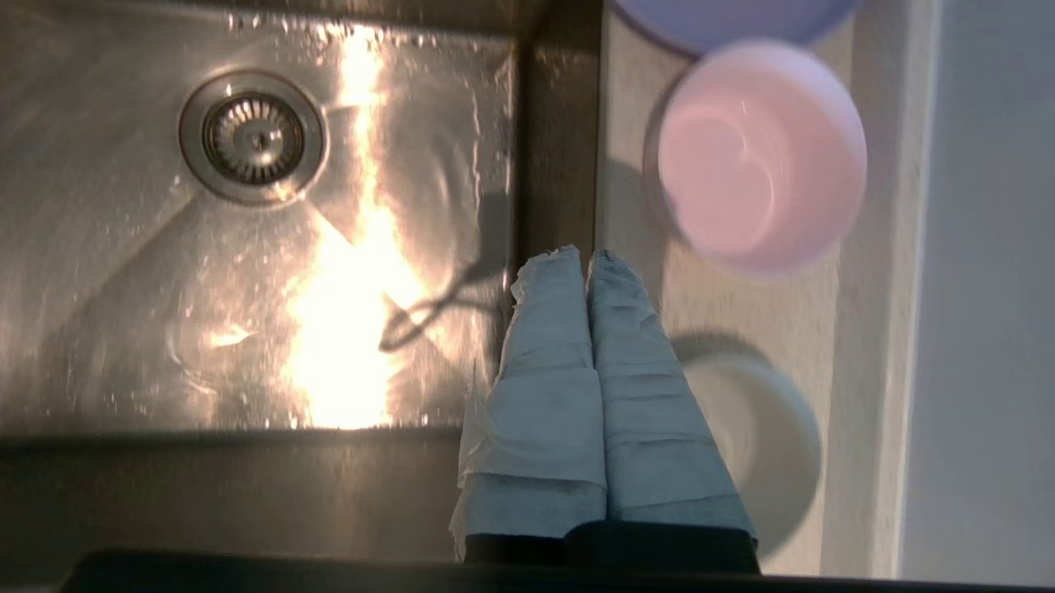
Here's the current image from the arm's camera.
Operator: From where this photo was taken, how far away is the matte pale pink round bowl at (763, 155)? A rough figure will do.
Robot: roughly 32 cm
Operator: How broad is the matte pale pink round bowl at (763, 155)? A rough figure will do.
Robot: roughly 12 cm
